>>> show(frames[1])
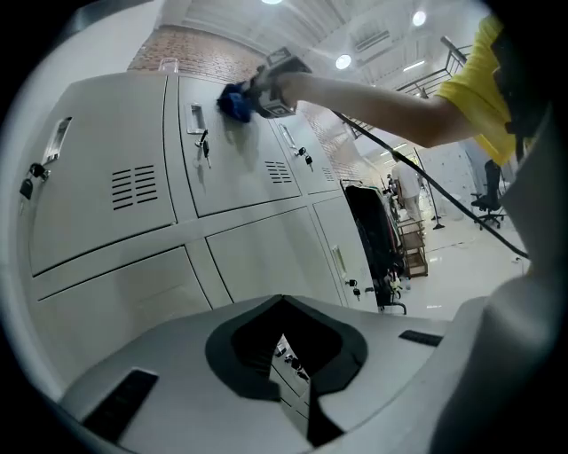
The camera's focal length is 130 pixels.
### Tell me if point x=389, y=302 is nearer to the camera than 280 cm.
Yes.

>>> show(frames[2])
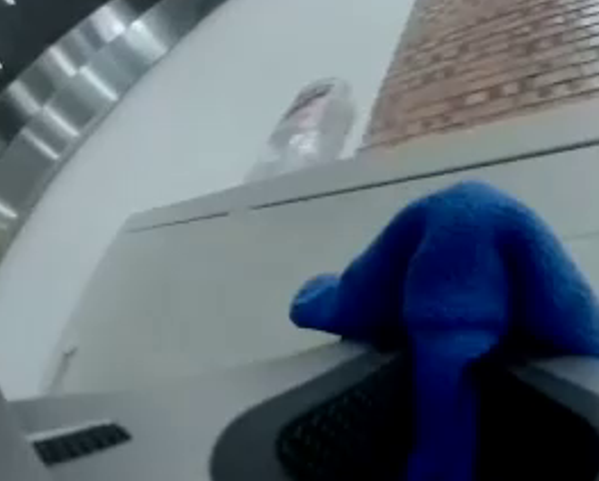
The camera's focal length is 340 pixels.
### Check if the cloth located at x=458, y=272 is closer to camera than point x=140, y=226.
Yes.

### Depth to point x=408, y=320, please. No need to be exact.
In camera coordinates, point x=408, y=320 has a depth of 10 cm.

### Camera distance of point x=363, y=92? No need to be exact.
In camera coordinates, point x=363, y=92 has a depth of 103 cm.

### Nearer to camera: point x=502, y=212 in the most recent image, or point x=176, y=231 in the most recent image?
Looking at point x=502, y=212 in the most recent image and point x=176, y=231 in the most recent image, the camera sits closer to point x=502, y=212 in the most recent image.

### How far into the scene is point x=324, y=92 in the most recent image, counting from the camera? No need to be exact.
Point x=324, y=92 in the most recent image has a depth from the camera of 34 cm.

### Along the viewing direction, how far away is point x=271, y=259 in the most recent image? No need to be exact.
Point x=271, y=259 in the most recent image is at a depth of 22 cm.

